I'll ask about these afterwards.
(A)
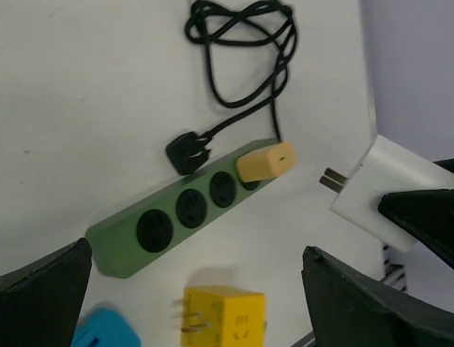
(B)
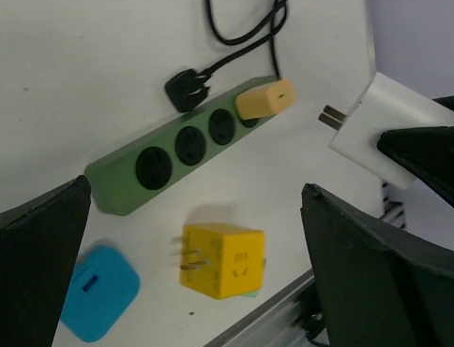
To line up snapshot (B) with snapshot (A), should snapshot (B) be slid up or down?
down

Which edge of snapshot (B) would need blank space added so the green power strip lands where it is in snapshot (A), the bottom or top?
top

